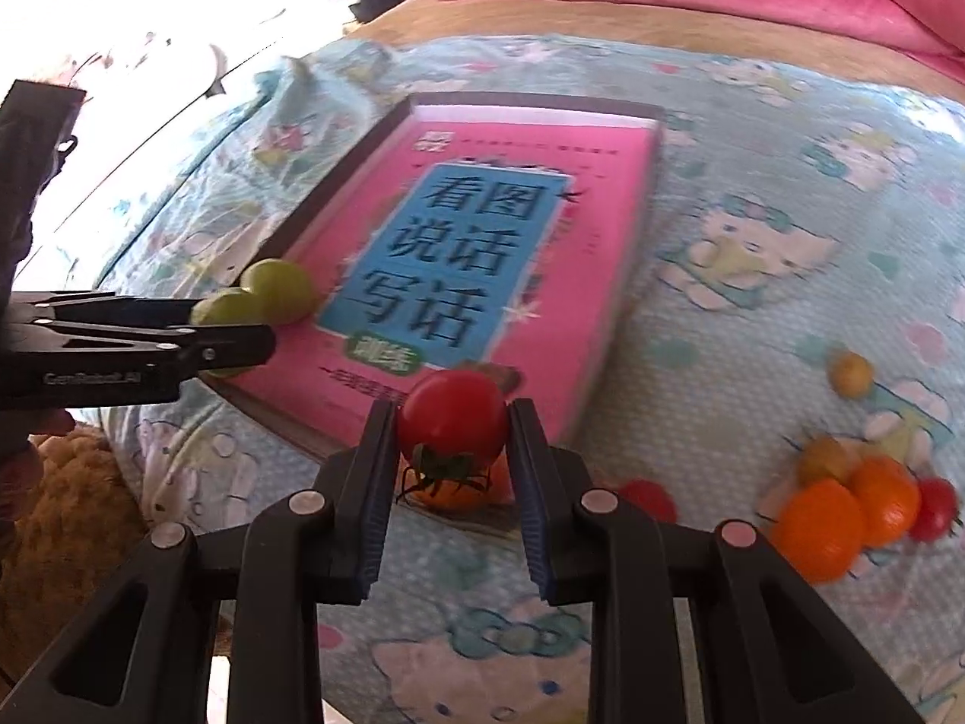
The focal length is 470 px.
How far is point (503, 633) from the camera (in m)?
0.151
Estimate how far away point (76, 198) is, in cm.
88.4
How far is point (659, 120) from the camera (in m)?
0.292
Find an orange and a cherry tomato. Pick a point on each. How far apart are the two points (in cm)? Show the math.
Orange: pixel (817, 535), depth ≈ 11.9 cm
Cherry tomato: pixel (453, 414), depth ≈ 10.8 cm
Difference across the image ≈ 15.1 cm
Depth difference = 11.9 − 10.8 = 1.1 cm
Total distance = √(difference across the image² + depth difference²) = √(15.1² + 1.1²) = 15.1 cm
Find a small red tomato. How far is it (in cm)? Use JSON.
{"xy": [648, 493], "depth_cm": 16.3}
